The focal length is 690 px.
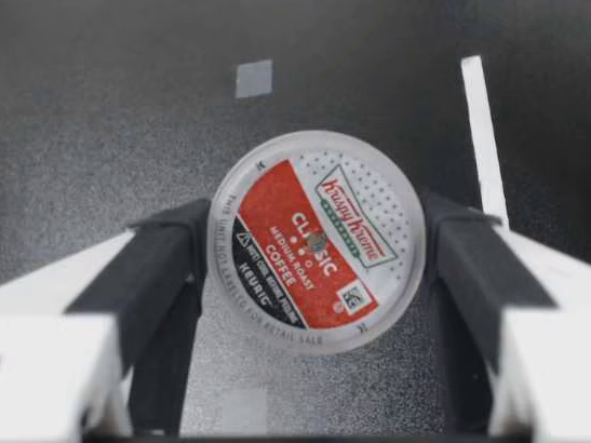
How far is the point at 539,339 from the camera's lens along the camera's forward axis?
0.07m

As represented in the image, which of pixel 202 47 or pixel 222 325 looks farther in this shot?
pixel 202 47

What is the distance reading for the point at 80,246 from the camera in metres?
0.33

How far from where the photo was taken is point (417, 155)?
301 mm

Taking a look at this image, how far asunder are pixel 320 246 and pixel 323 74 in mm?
228

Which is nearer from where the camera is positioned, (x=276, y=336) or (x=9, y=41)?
(x=276, y=336)

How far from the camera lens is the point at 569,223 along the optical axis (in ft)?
0.89

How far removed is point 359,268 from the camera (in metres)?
0.12

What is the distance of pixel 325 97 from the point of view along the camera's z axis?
32.6 centimetres

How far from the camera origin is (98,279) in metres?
0.08

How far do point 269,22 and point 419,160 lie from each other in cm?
11.7

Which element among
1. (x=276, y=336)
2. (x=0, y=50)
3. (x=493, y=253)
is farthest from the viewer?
(x=0, y=50)

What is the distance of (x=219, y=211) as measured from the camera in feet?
0.40

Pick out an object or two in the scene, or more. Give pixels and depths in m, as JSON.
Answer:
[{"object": "capsule", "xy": [318, 242], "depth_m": 0.118}]

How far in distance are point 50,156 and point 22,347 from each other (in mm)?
307

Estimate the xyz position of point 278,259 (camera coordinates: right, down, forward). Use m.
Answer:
(-0.003, 0.007, 0.119)

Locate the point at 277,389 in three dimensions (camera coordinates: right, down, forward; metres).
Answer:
(-0.007, 0.066, 0.271)

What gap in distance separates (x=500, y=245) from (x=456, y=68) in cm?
24.2
